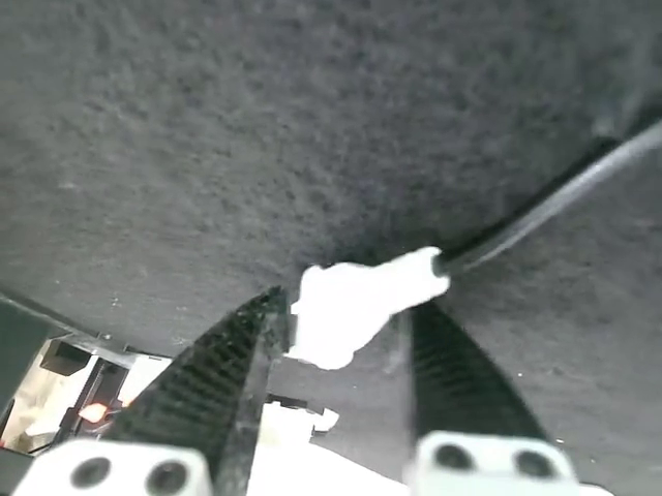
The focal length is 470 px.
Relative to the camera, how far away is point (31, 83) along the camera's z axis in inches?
3.51

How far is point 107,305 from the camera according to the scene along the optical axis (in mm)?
190

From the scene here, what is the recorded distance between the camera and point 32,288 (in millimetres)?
196

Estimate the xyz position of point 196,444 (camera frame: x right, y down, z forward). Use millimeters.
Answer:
(-22, 35, 80)

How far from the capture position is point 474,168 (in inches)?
3.12

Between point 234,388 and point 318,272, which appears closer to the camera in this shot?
point 234,388

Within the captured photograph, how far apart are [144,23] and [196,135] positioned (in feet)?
0.074

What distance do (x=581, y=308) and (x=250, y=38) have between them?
0.295ft

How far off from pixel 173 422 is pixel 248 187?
0.047m

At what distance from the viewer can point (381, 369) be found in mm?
178

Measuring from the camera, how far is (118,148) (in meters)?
0.099

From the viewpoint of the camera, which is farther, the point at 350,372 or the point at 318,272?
the point at 350,372

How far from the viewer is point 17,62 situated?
8.5 centimetres

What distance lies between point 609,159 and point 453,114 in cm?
2.4

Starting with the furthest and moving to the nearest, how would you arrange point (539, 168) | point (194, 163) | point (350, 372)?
point (350, 372)
point (194, 163)
point (539, 168)

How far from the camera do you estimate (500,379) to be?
96 mm

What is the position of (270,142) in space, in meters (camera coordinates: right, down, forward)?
(-0.010, -0.018, 0.086)
